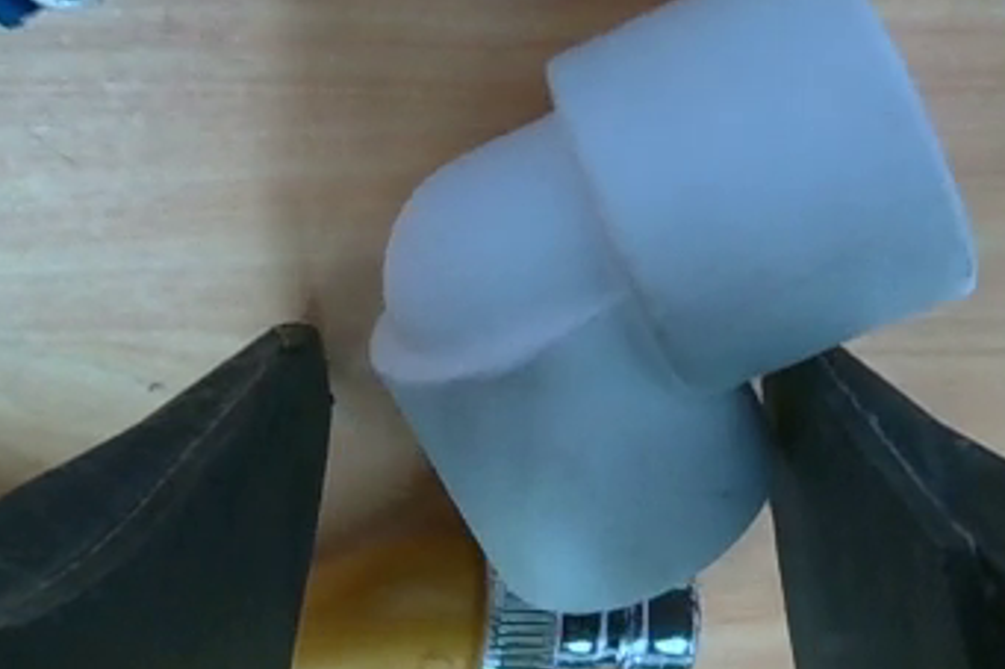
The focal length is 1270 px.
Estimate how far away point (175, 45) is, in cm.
13.5
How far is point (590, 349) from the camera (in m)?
0.114
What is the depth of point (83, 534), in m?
0.085
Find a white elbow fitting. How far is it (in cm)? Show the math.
Pixel: (705, 222)
Edges: (420, 440), (933, 132)
Apparent size = √((933 - 420)² + (440 - 132)²) = 598 px
Real size ≈ 5.5 cm
Depth = focal length · real size / apparent size = 1270 · 5.5 / 598 = 11.7 cm
